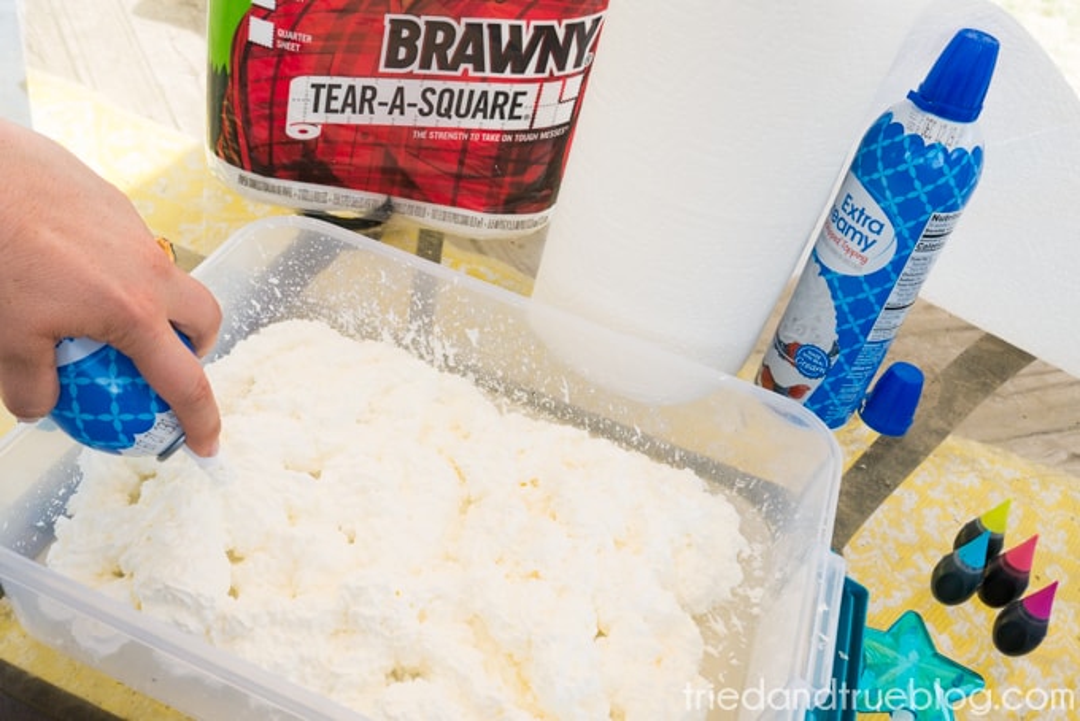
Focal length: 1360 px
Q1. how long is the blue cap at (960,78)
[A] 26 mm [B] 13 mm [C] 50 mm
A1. C

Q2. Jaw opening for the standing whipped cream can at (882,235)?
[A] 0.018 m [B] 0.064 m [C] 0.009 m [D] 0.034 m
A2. B

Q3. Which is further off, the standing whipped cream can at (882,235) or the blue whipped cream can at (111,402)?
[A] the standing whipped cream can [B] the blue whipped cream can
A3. A

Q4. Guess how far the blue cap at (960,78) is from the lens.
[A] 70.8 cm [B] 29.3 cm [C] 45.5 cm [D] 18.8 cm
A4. A

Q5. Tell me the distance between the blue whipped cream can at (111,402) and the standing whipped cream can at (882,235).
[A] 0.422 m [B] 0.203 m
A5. A

